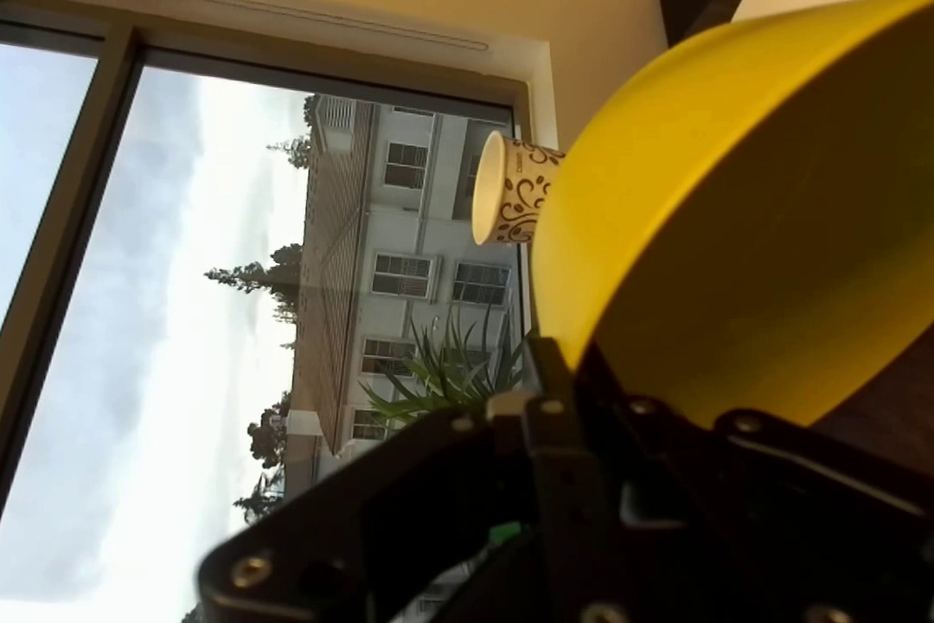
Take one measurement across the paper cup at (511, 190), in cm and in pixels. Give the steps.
Actual span: about 7.6 cm
Opposite edges: (495, 242), (527, 143)
Span in the image = sqrt((527 - 495)^2 + (242 - 143)^2) = 104 px
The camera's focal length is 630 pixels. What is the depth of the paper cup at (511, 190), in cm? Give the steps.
Distance = focal length * actual span / span in the image = 630 * 7.6 / 104 = 46.0 cm
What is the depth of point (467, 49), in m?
1.49
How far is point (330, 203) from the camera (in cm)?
150.9
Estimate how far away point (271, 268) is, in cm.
142.4
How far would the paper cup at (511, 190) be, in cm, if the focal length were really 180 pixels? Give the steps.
Distance = focal length * actual span / span in the image = 180 * 7.6 / 104 = 13.2 cm
